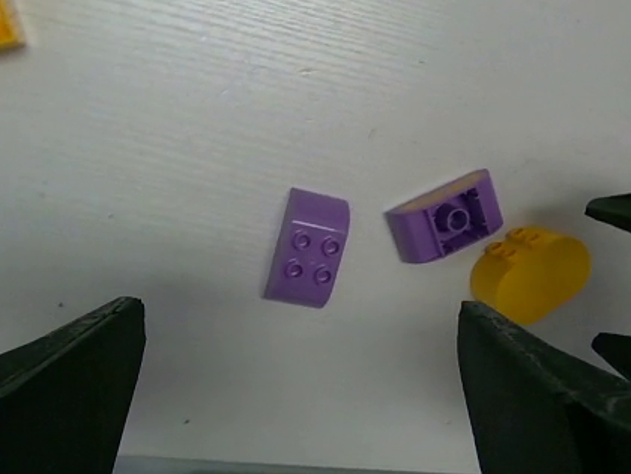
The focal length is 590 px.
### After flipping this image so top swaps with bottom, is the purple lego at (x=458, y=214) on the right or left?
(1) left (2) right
(2) right

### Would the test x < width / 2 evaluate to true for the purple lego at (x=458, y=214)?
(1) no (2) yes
(1) no

